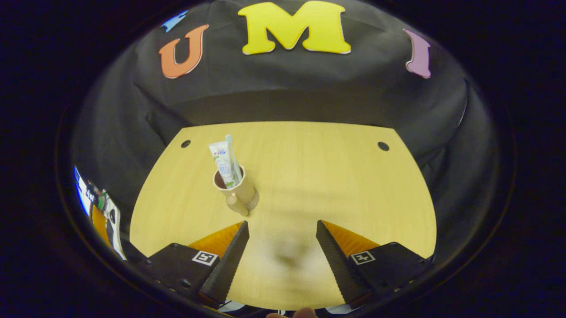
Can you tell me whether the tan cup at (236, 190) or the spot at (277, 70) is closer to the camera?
the tan cup at (236, 190)
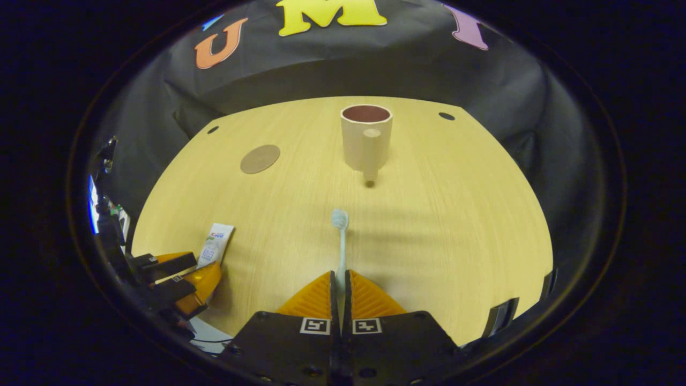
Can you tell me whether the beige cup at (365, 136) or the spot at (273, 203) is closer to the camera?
the beige cup at (365, 136)
